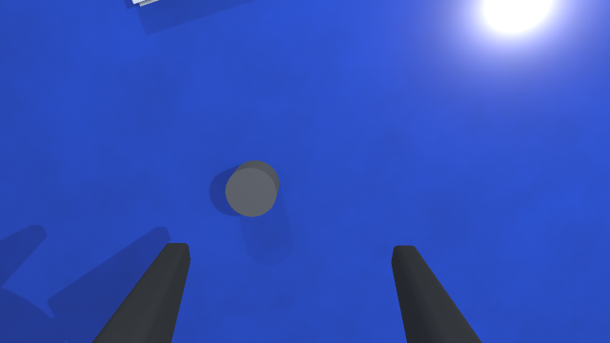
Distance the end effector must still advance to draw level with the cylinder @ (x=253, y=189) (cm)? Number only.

12.6

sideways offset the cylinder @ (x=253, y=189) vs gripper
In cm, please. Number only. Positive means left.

2.6

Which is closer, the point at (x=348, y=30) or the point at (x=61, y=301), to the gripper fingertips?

point at (x=348, y=30)

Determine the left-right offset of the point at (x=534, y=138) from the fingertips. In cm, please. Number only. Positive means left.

-15.0

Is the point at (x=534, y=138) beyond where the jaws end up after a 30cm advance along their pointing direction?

no

